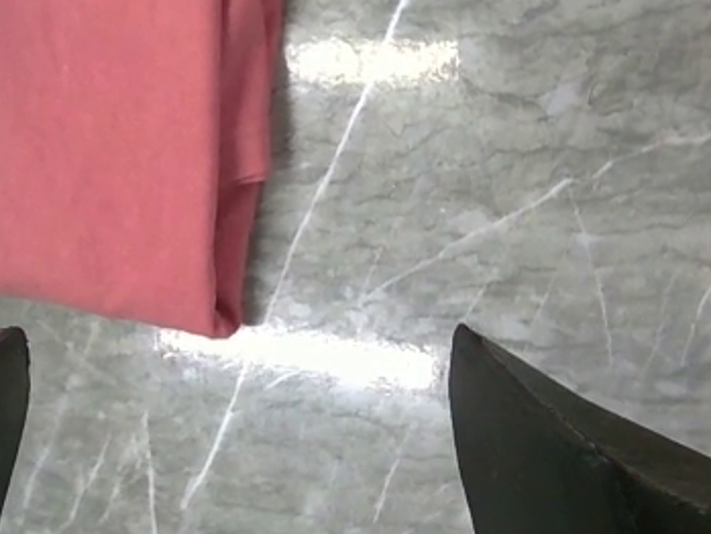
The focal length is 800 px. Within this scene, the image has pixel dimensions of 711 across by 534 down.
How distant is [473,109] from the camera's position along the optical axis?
30.4 centimetres

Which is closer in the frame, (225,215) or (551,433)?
(551,433)

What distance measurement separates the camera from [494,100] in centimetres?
30.1

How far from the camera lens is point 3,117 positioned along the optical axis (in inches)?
13.36

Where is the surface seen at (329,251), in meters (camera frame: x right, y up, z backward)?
(-0.012, 0.006, -0.330)

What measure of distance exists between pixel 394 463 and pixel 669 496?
10.36 inches

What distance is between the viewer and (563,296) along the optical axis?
30.3cm

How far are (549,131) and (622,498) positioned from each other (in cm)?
23.2

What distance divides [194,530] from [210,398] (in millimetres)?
66

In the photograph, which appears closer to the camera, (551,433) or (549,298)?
(551,433)

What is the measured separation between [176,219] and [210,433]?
0.342 ft

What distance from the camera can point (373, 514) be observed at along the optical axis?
34.0 centimetres

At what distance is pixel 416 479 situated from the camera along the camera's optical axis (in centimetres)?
33.1

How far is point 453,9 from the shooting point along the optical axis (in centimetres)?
30.1

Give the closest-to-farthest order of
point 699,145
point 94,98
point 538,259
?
point 699,145 < point 538,259 < point 94,98

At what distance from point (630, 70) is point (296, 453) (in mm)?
200

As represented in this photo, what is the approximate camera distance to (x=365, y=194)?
322 mm

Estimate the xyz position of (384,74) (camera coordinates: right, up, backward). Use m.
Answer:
(0.010, 0.075, -0.313)

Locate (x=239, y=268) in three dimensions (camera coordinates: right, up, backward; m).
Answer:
(-0.049, 0.000, -0.331)

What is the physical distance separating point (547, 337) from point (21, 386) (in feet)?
0.693

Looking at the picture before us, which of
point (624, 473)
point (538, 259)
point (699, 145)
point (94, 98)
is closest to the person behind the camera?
point (624, 473)

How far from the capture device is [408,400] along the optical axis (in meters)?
0.328

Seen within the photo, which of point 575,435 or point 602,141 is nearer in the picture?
point 575,435
